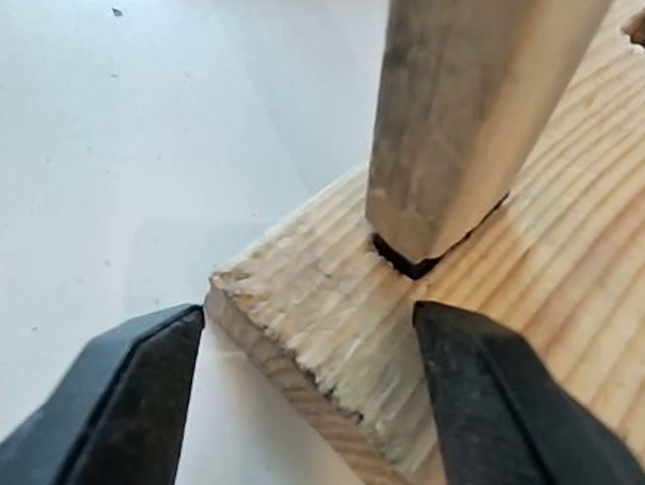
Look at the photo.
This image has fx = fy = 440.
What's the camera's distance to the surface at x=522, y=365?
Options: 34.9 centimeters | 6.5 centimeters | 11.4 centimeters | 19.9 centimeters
6.5 centimeters

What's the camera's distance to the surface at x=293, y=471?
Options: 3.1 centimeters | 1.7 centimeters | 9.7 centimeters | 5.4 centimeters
9.7 centimeters

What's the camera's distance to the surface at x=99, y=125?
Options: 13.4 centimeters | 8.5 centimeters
13.4 centimeters

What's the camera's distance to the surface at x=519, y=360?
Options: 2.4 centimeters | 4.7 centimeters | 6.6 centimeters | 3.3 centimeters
6.6 centimeters

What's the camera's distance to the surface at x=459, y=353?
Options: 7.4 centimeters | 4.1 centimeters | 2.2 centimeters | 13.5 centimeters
7.4 centimeters

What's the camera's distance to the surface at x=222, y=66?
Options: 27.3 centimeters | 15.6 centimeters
15.6 centimeters

